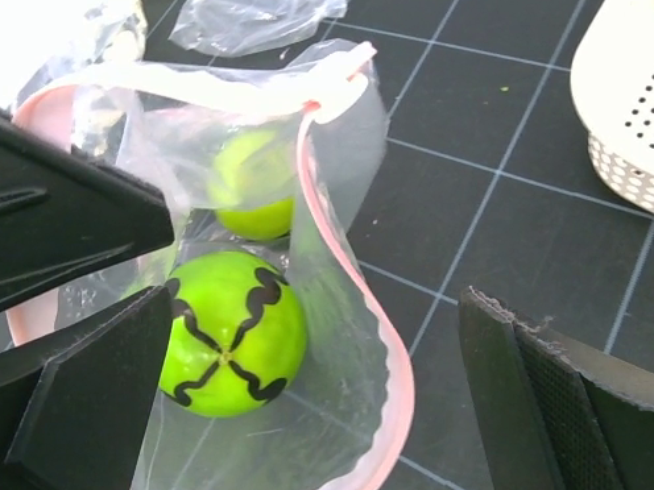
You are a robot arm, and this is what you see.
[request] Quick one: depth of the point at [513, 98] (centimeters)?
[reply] 41 cm
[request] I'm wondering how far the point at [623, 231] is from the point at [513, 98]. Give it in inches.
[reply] 5 in
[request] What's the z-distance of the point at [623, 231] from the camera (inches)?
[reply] 14 in
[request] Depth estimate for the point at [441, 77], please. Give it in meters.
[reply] 0.44 m
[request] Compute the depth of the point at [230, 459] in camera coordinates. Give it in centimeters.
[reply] 35 cm
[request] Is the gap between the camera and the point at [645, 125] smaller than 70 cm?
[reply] yes
